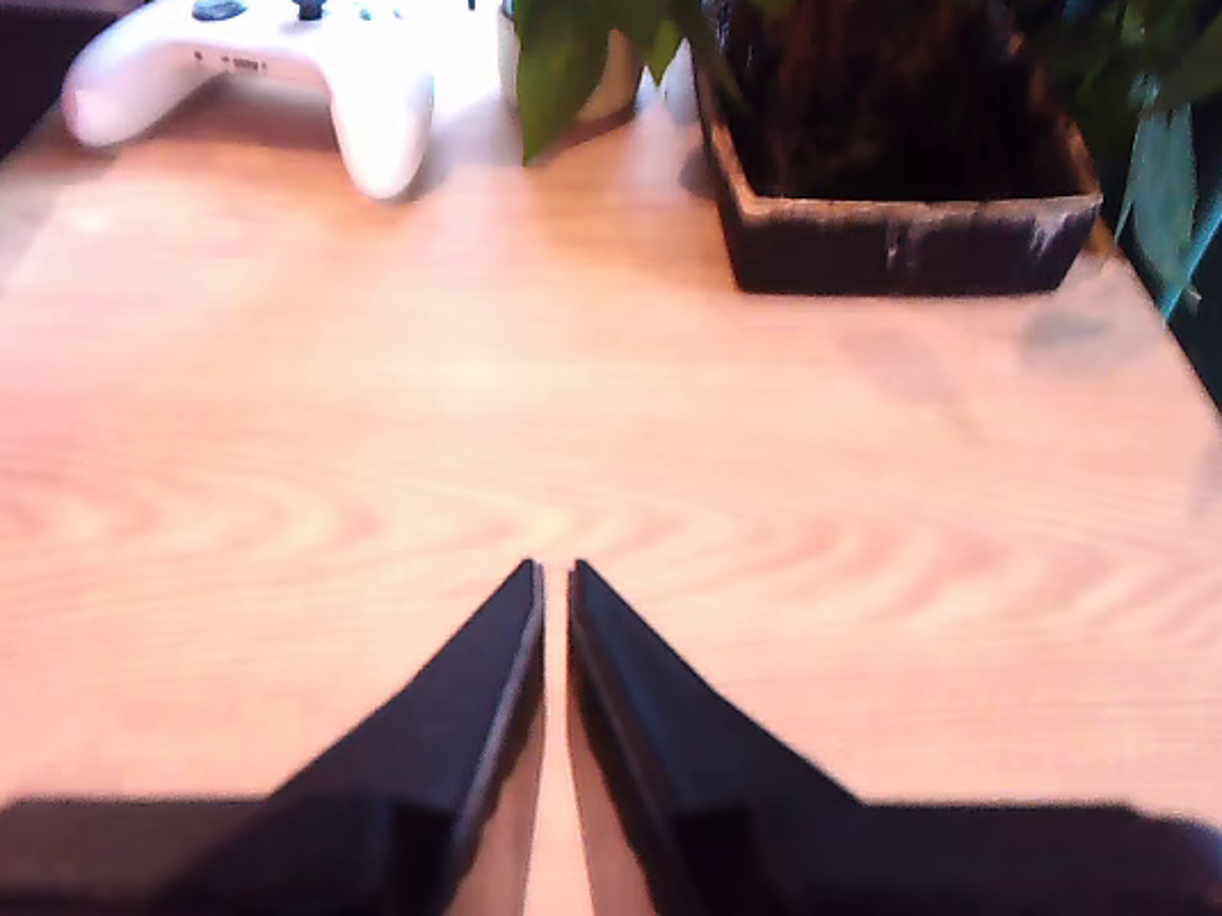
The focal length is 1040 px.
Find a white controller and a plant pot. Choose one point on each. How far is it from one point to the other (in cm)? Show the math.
White controller: pixel (252, 23), depth ≈ 42.9 cm
Plant pot: pixel (789, 243), depth ≈ 35.6 cm
Gap in the image plane ≈ 22.6 cm
Depth gap = 42.9 - 35.6 = 7.3 cm
Distance = √(gap in the image plane² + depth gap²) = √(22.6² + 7.3²) = 23.7 cm
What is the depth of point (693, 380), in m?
0.348
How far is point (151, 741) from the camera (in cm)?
25.8
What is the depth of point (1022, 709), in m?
0.263
